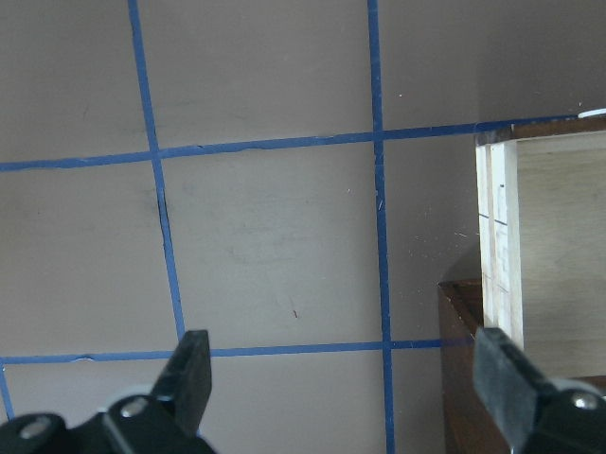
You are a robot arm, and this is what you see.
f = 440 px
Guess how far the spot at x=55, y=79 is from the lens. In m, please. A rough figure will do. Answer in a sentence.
The distance between the lens and the spot at x=55, y=79 is 0.46 metres.

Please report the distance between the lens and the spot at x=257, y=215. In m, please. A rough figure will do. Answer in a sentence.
Relative to the camera, the spot at x=257, y=215 sits at a depth of 0.48 metres.

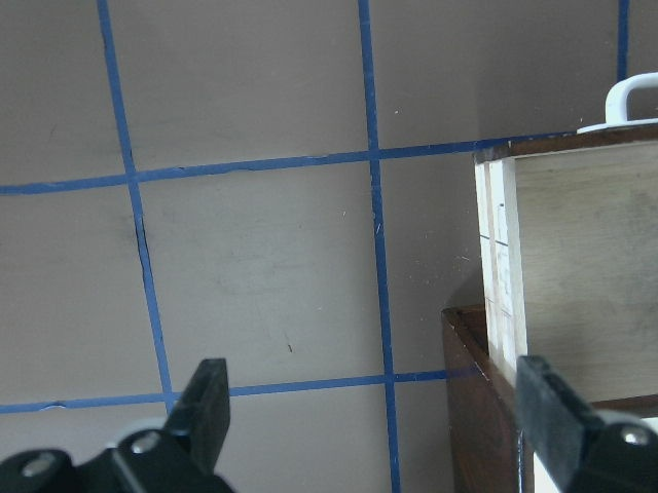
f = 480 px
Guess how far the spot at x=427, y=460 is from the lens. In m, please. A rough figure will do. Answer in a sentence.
The distance between the lens and the spot at x=427, y=460 is 0.53 metres.

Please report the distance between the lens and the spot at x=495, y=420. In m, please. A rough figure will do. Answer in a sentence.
Relative to the camera, the spot at x=495, y=420 sits at a depth of 0.35 metres.

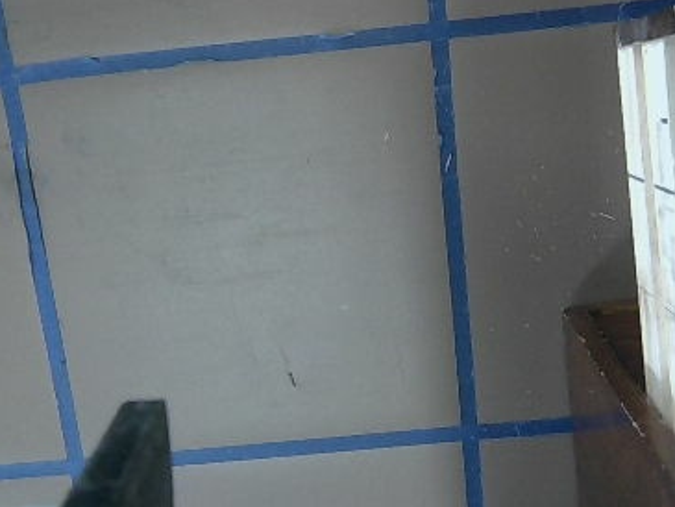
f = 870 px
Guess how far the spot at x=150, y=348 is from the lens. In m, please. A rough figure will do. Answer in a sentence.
The distance between the lens and the spot at x=150, y=348 is 0.51 metres.

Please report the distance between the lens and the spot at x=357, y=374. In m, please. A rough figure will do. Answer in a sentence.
Relative to the camera, the spot at x=357, y=374 sits at a depth of 0.51 metres.

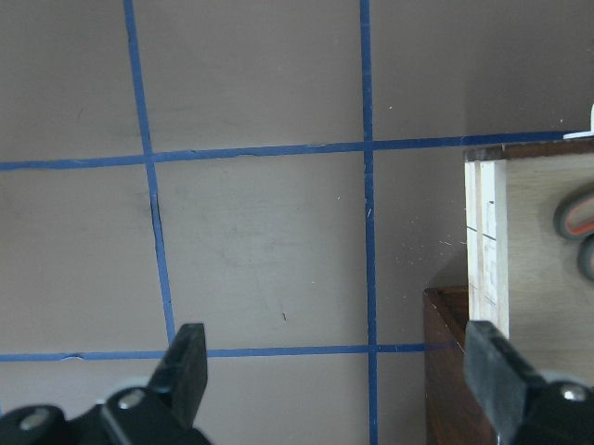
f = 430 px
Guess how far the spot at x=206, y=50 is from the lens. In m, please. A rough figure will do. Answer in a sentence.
The distance between the lens and the spot at x=206, y=50 is 0.45 metres.

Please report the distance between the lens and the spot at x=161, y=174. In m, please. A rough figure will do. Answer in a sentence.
Relative to the camera, the spot at x=161, y=174 sits at a depth of 0.48 metres.

